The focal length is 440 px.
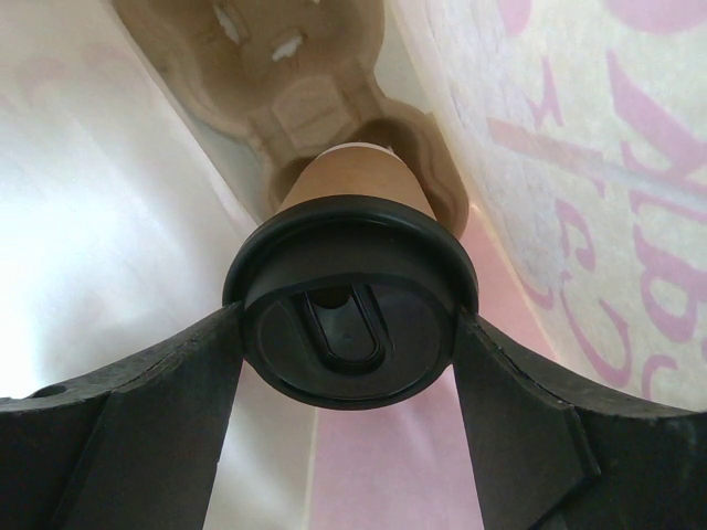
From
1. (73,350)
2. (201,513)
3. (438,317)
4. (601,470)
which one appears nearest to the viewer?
(601,470)

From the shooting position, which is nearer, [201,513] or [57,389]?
[57,389]

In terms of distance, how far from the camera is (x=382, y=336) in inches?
5.61

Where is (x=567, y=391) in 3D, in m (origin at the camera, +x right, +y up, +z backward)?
(0.036, -0.023, -0.076)

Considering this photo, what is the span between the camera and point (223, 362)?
126 millimetres

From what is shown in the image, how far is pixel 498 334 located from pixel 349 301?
0.151 ft

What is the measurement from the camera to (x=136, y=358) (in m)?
0.10

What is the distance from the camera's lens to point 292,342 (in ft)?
0.47

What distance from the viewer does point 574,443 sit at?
61mm

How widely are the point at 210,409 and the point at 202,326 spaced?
2.2cm

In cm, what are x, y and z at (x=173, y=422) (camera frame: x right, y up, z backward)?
(-4.1, -3.5, -9.4)

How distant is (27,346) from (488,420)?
0.23m

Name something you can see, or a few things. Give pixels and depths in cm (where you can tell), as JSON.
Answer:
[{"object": "pulp carrier", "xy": [298, 88]}, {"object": "takeout coffee", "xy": [349, 331], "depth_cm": 14.4}]

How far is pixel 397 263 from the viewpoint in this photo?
4.97 inches

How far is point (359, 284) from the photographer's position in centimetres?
12.9

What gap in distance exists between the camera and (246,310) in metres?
0.14

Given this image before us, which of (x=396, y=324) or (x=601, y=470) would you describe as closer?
(x=601, y=470)
